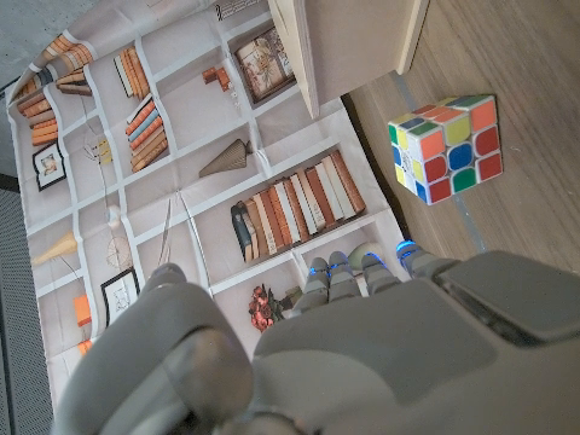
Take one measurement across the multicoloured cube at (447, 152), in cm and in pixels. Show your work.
Actual size ≈ 7.0 cm
Opposite edges: (440, 102), (454, 193)
Apparent size = sqrt((454 - 440)^2 + (193 - 102)^2) = 92 px
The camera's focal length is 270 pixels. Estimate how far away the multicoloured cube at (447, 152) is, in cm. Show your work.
Depth = focal length * actual size / apparent size = 270 * 7.0 / 92 = 20.5 cm
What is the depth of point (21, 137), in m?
0.76
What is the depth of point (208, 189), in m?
0.59
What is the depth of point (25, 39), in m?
0.86
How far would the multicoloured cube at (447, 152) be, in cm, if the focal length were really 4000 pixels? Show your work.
Depth = focal length * actual size / apparent size = 4000 * 7.0 / 92 = 304.3 cm
